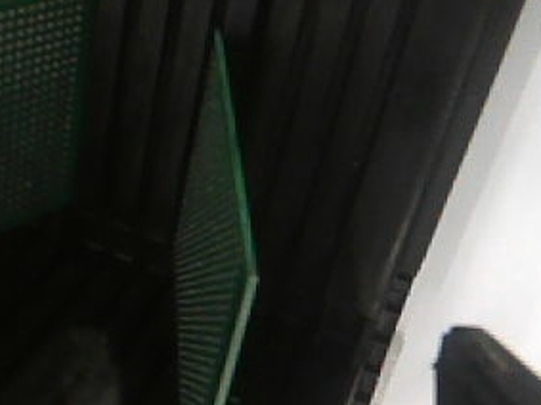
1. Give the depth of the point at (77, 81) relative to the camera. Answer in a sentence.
The depth at the point at (77, 81) is 21.2 centimetres.
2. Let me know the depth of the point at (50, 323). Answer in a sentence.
In camera coordinates, the point at (50, 323) has a depth of 21.6 centimetres.
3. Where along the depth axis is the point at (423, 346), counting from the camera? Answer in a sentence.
Along the camera's viewing axis, the point at (423, 346) is 25.5 centimetres out.
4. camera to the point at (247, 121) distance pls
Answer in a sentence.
The point at (247, 121) appears at a camera distance of 20.9 centimetres.
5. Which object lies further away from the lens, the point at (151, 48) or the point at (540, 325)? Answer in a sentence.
In this photo, of the point at (151, 48) and the point at (540, 325), the more distant one is the point at (540, 325).
